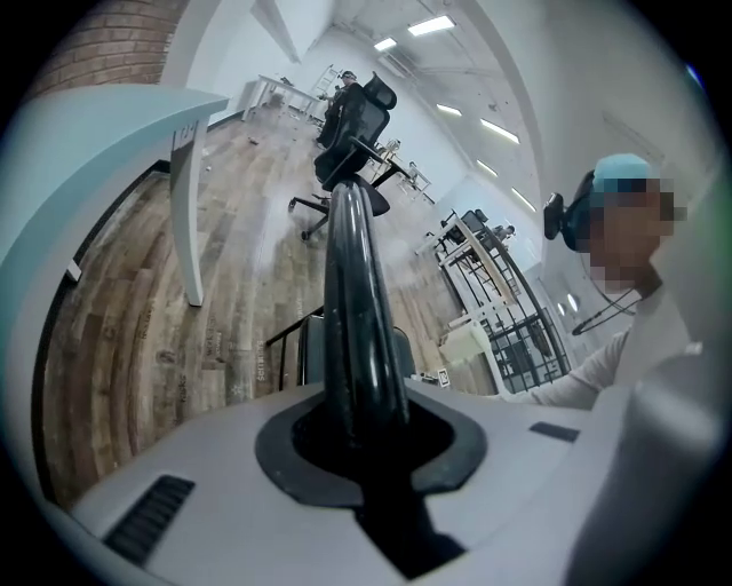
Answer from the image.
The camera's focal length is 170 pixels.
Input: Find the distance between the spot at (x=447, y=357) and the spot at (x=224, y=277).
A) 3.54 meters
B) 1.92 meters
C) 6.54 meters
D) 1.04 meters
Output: B
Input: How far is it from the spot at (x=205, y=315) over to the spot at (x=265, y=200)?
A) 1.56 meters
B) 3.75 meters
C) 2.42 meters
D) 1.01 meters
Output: D
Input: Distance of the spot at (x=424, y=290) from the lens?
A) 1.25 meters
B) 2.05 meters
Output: B
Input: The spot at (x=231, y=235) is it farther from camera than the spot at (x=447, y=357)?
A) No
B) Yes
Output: A
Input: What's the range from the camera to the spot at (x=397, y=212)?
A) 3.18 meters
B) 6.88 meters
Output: A
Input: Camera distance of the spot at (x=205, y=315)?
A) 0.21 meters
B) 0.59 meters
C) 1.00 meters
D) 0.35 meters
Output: B
